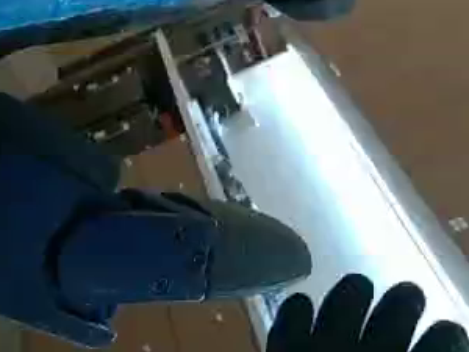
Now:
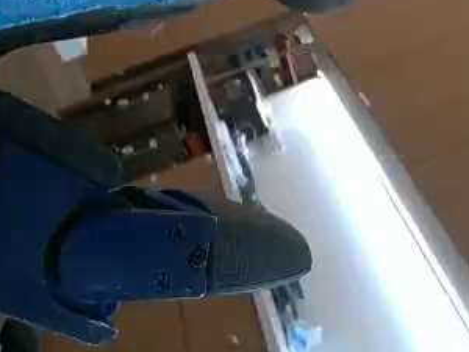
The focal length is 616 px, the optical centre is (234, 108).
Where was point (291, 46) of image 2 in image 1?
[259, 21]
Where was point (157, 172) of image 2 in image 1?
[131, 155]
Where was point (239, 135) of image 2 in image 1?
[212, 113]
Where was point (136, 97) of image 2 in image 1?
[106, 81]
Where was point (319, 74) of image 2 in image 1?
[289, 48]
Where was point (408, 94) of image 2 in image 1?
[379, 63]
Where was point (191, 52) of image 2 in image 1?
[158, 32]
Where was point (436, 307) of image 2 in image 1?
[416, 272]
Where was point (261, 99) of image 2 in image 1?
[232, 76]
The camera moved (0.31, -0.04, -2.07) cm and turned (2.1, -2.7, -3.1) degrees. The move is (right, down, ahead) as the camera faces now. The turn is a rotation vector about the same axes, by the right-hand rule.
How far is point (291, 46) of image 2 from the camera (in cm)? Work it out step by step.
Same point in image 1: (259, 21)
Lens distortion: small
Without the rotation = (259, 21) rotated by (-2.1, 2.7, 3.1) degrees = (292, 46)
Parallax in x = 292 − 291 = 1 px, too small to triangulate
Estimated depth ≈ 366.8 cm
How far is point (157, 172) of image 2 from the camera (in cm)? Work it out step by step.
Same point in image 1: (131, 155)
Lens distortion: small
Without the rotation = (131, 155) rotated by (-2.1, 2.7, 3.1) degrees = (157, 173)
Parallax in y = 173 − 172 = 1 px, too small to triangulate
Estimated depth ≈ 280.0 cm
